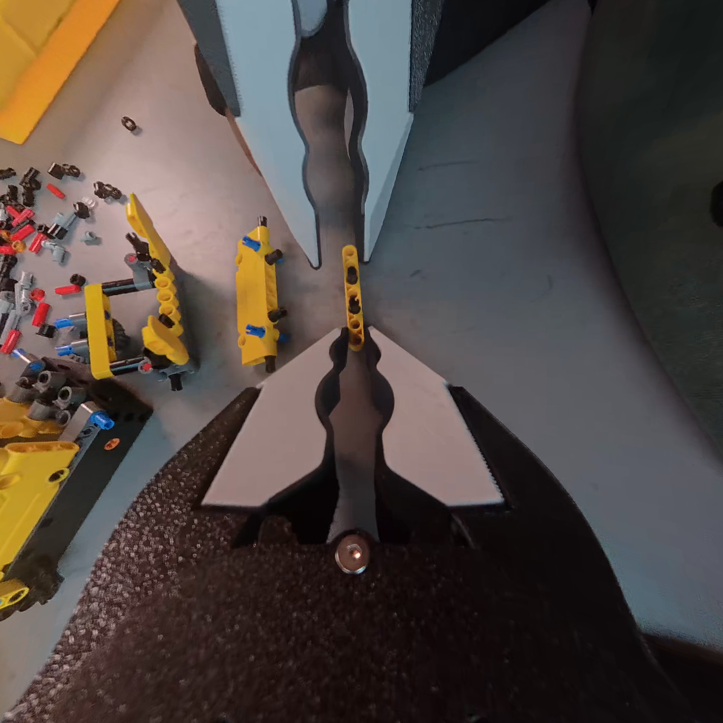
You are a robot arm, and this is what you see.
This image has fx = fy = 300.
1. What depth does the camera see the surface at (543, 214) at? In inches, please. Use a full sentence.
Seen from the camera, the surface at (543, 214) lies at a depth of 6.0 inches.
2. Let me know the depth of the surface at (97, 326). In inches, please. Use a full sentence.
The distance from the camera to the surface at (97, 326) is 6.3 inches.
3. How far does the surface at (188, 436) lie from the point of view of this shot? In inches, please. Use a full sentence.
The distance between the camera and the surface at (188, 436) comes out to 6.4 inches.
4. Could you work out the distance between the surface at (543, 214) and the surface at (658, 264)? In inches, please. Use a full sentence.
Measured in 3D, the distance from the surface at (543, 214) to the surface at (658, 264) is 2.2 inches.
